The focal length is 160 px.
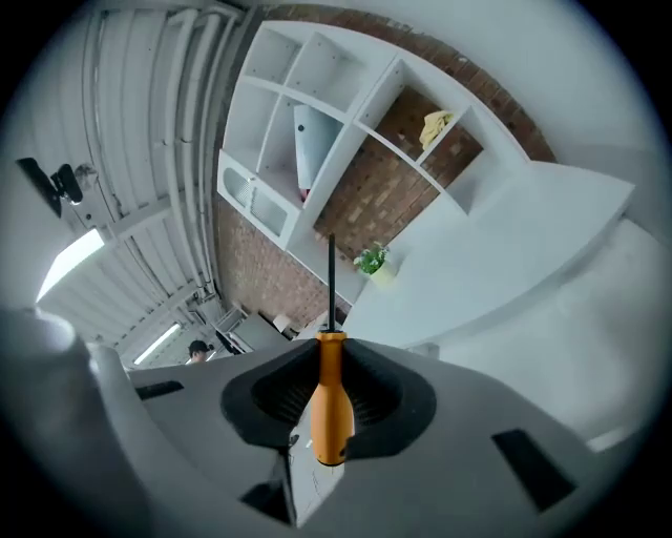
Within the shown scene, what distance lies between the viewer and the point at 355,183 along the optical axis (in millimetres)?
820

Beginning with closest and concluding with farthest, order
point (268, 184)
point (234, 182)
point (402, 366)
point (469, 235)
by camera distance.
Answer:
point (402, 366) → point (469, 235) → point (268, 184) → point (234, 182)

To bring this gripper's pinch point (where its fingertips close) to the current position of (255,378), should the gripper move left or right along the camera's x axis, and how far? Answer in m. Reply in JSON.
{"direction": "left", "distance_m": 0.026}

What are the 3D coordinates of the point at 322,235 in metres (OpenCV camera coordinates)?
(-0.072, -0.193, 1.116)

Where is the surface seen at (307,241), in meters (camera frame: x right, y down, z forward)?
(-0.166, -0.140, 1.004)

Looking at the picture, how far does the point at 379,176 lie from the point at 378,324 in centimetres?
70.6

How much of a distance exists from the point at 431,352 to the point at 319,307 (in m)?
1.329

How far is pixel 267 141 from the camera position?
1.896 ft

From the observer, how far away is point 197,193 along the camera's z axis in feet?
4.352

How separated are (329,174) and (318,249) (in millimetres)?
490

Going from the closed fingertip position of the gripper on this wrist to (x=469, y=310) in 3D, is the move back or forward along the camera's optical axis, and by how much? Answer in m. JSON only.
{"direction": "forward", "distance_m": 0.138}

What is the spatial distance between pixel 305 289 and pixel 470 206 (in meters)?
1.443

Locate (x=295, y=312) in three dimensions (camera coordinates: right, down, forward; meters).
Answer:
(-0.473, 0.628, 1.922)

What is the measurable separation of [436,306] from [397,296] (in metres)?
0.207

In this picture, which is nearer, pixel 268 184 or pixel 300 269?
pixel 268 184

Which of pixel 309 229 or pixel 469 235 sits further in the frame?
pixel 309 229

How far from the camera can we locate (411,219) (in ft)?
2.600

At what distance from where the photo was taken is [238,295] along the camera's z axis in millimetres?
2638

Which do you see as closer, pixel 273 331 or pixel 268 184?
pixel 268 184

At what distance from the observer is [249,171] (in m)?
0.683

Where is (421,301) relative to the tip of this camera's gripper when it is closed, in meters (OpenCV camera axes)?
(0.256, 0.054, 0.299)

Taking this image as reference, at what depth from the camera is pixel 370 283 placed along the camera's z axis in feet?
3.062

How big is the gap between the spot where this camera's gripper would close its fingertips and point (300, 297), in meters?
1.647

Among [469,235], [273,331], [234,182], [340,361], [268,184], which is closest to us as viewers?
[340,361]

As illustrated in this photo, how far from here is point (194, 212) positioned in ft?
4.494

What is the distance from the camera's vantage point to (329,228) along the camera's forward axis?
1059 millimetres

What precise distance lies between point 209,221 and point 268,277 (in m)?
1.098
